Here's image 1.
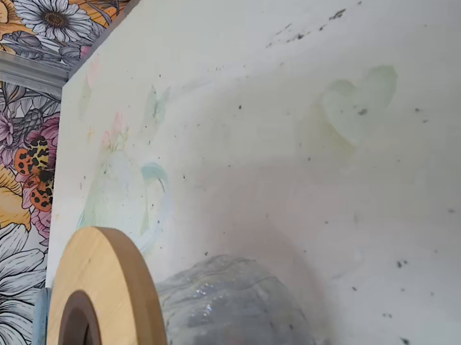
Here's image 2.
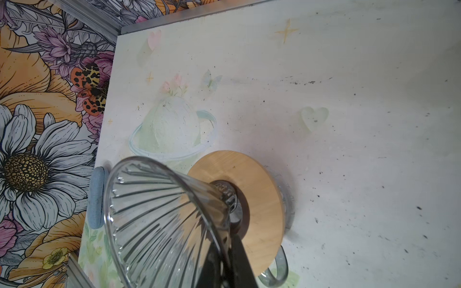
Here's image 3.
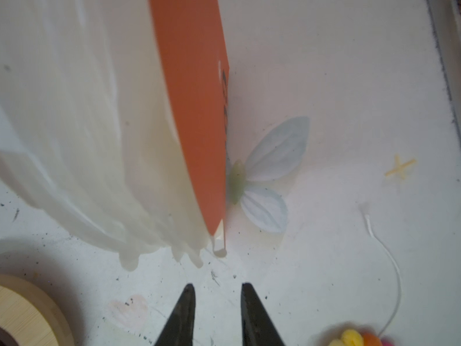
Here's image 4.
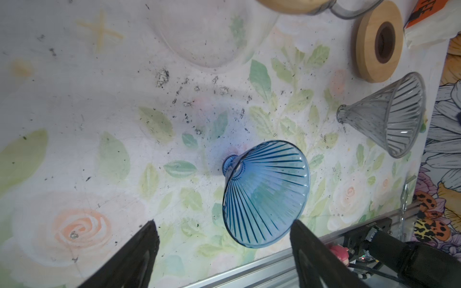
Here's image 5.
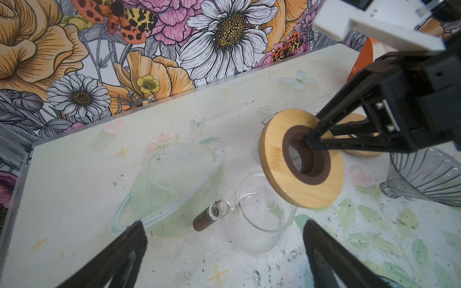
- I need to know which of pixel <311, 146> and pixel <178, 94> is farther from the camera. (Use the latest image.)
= pixel <178, 94>
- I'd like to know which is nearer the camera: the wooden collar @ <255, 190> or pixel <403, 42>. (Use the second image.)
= wooden collar @ <255, 190>
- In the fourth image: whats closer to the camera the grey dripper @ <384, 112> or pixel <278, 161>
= pixel <278, 161>
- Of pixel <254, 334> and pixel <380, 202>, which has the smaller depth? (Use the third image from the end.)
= pixel <254, 334>
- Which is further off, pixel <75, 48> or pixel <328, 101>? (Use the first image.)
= pixel <75, 48>
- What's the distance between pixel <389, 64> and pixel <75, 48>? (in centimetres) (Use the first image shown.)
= 56.3
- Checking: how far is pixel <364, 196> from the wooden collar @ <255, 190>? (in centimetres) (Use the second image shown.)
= 14.9
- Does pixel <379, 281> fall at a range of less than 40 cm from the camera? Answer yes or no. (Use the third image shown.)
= yes
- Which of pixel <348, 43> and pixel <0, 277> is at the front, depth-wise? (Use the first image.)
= pixel <348, 43>
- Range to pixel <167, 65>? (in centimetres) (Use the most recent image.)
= 47.3
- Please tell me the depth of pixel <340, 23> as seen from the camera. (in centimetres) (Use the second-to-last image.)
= 26.2
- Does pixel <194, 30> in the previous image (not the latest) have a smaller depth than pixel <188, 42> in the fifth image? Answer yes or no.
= yes
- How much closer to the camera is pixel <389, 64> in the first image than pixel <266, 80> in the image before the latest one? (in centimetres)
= 4.5
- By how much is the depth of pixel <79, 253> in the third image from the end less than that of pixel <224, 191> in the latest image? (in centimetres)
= 17.7
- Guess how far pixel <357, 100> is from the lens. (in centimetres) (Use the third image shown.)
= 15.8
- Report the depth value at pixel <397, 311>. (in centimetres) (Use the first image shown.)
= 15.1
